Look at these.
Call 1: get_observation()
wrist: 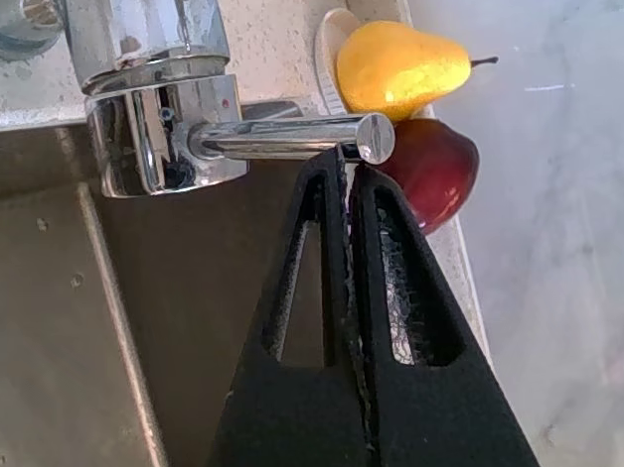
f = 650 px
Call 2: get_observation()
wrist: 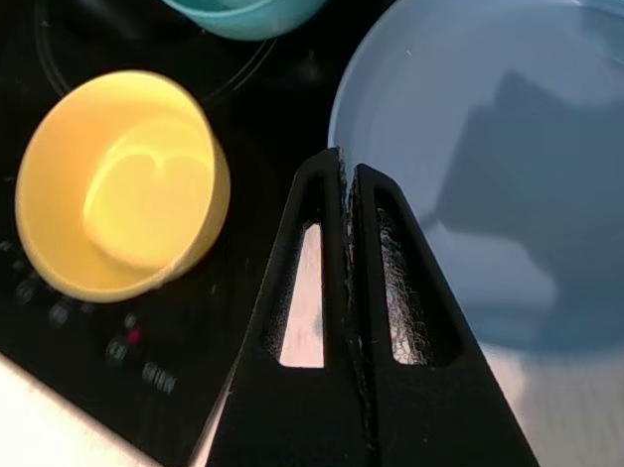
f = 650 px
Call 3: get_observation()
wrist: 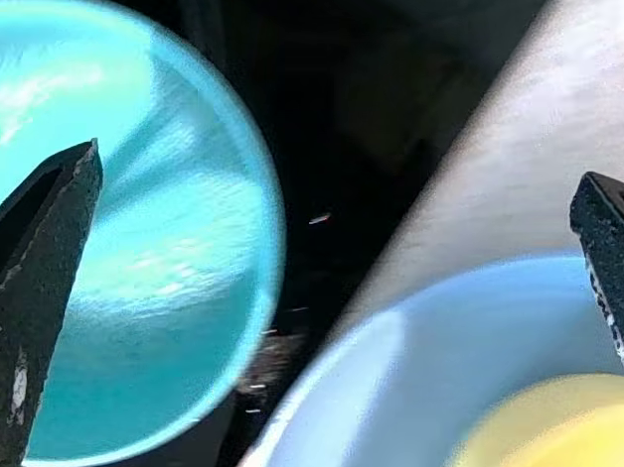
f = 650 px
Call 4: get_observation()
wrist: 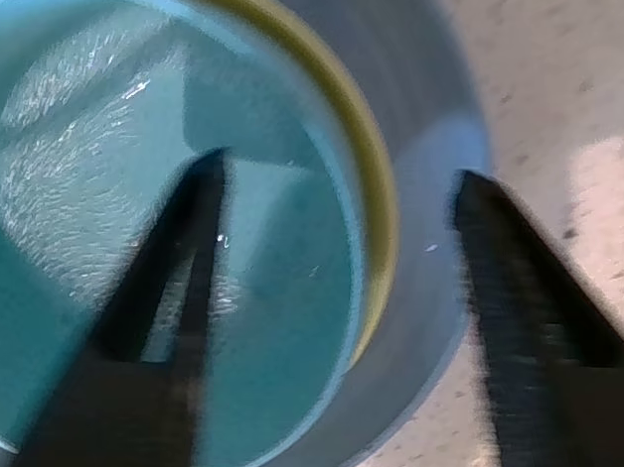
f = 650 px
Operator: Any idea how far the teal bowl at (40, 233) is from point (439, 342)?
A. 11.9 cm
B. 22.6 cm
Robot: A
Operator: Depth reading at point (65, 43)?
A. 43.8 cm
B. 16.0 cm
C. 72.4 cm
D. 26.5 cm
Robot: B
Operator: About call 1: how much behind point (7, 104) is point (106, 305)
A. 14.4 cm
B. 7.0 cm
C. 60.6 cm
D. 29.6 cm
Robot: D
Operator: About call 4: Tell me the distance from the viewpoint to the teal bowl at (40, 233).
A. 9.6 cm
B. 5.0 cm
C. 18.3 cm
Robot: C
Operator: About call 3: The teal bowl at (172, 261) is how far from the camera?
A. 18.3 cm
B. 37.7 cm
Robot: A
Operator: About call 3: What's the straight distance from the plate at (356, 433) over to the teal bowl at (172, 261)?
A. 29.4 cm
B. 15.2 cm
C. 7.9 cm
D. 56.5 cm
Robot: C
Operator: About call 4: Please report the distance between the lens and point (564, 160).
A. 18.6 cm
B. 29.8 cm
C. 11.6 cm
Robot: A
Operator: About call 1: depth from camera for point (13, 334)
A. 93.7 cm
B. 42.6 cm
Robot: B
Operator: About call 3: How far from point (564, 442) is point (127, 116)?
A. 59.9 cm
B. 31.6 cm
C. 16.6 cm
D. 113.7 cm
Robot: C
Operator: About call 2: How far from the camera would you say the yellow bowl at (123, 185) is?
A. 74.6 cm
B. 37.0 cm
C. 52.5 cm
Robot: B
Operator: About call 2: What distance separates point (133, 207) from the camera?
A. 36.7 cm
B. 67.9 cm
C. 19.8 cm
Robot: A
